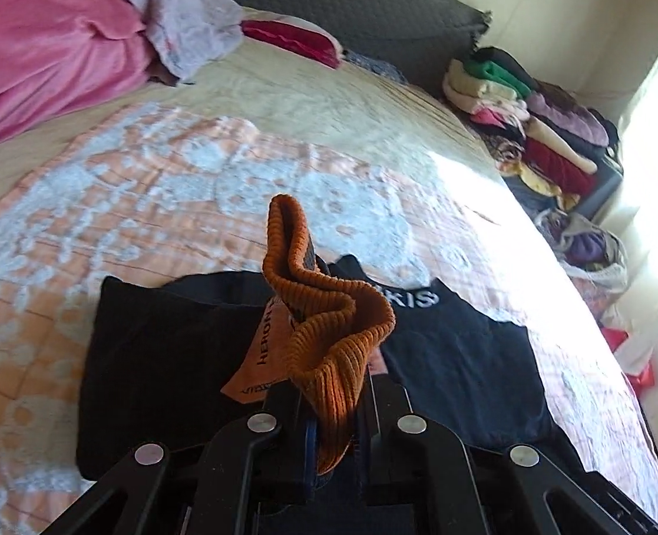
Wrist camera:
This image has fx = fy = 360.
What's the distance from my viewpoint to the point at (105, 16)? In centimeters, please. 42.2 centimeters
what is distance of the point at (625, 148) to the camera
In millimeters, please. 1521 millimeters
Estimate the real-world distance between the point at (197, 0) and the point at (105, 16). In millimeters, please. 437 millimeters
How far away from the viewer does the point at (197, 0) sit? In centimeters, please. 74.4 centimeters
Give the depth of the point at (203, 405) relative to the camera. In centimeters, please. 20.6 centimeters
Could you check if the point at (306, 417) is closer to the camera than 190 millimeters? yes
